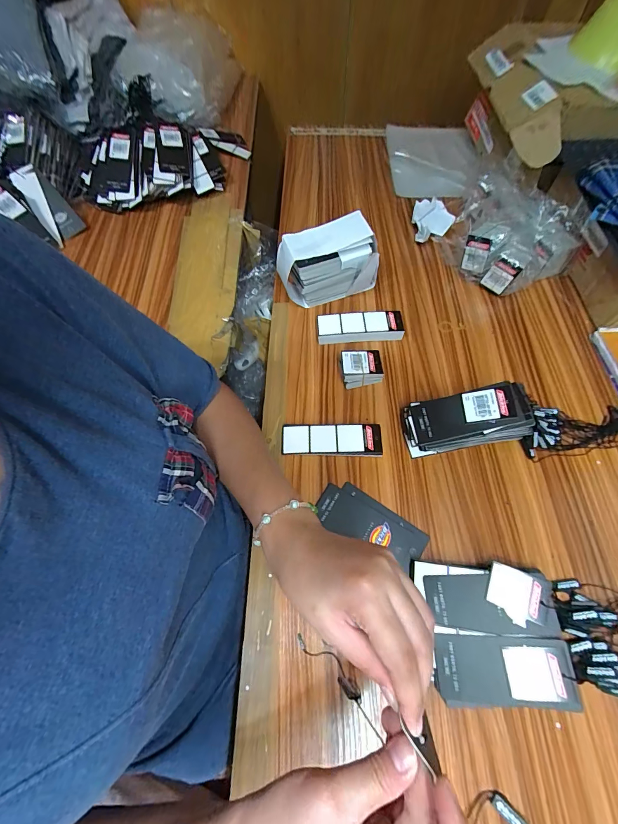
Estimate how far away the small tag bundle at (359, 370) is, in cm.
43.9
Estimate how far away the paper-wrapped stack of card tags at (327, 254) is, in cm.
47.3
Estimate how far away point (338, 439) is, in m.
0.396
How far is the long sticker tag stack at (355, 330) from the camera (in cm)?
47.0
